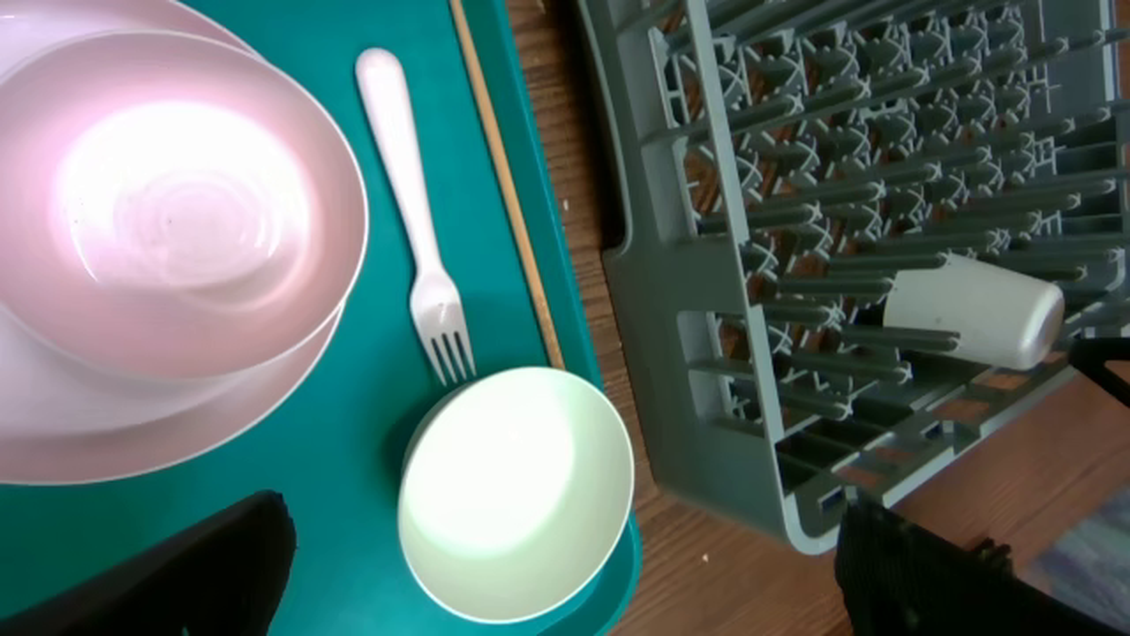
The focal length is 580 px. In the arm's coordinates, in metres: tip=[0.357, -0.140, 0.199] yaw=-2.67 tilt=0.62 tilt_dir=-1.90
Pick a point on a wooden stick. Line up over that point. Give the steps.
Wooden stick: at (551, 334)
Going straight down, the gripper lands at: (371, 372)
Gap right in the picture ≈ 0.094 m
Gap up in the picture ≈ 0.016 m
Picture right, in the arm's axes = (cos(yaw), sin(yaw)) = (cos(-2.67), sin(-2.67)) = (-0.891, -0.454)
Picture up, in the arm's axes = (-sin(yaw), cos(yaw)) = (0.454, -0.891)
Move = gap right * picture right + gap up * picture up = 0.094 * (-0.891, -0.454) + 0.016 * (0.454, -0.891) = (-0.076, -0.057) m
Target = tip + move = (0.357, -0.140) + (-0.076, -0.057) = (0.281, -0.197) m
Length of the move = sqrt((-0.076)^2 + (-0.057)^2) = 0.095 m
Lined up to begin with (within 0.02 m)? 0.095 >= 0.02, so no
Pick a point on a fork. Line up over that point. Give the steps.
Fork: at (433, 301)
Going straight down, the gripper lands at: (371, 372)
Gap right in the picture ≈ 0.028 m
Gap up in the picture ≈ 0.035 m
Picture right, in the arm's axes = (cos(yaw), sin(yaw)) = (cos(-2.67), sin(-2.67)) = (-0.891, -0.454)
Picture up, in the arm's axes = (-sin(yaw), cos(yaw)) = (0.454, -0.891)
Move = gap right * picture right + gap up * picture up = 0.028 * (-0.891, -0.454) + 0.035 * (0.454, -0.891) = (-0.009, -0.044) m
Target = tip + move = (0.357, -0.140) + (-0.009, -0.044) = (0.348, -0.184) m
Length of the move = sqrt((-0.009)^2 + (-0.044)^2) = 0.045 m
Lined up to begin with (within 0.02 m)? 0.045 >= 0.02, so no
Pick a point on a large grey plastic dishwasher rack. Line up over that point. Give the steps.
Large grey plastic dishwasher rack: at (857, 138)
Going straight down, the gripper lands at: (371, 372)
Gap right in the picture ≈ 0.304 m
Gap up in the picture ≈ 0.145 m
Picture right, in the arm's axes = (cos(yaw), sin(yaw)) = (cos(-2.67), sin(-2.67)) = (-0.891, -0.454)
Picture up, in the arm's axes = (-sin(yaw), cos(yaw)) = (0.454, -0.891)
Move = gap right * picture right + gap up * picture up = 0.304 * (-0.891, -0.454) + 0.145 * (0.454, -0.891) = (-0.205, -0.267) m
Target = tip + move = (0.357, -0.140) + (-0.205, -0.267) = (0.152, -0.407) m
Length of the move = sqrt((-0.205)^2 + (-0.267)^2) = 0.337 m
Lined up to begin with (within 0.02 m)? 0.337 >= 0.02, so no
